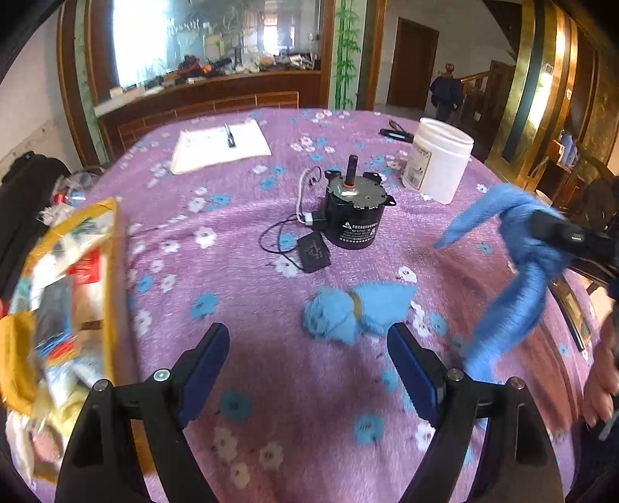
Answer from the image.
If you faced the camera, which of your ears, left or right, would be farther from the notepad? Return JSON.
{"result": "left"}
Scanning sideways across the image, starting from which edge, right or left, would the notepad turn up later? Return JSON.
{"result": "right"}
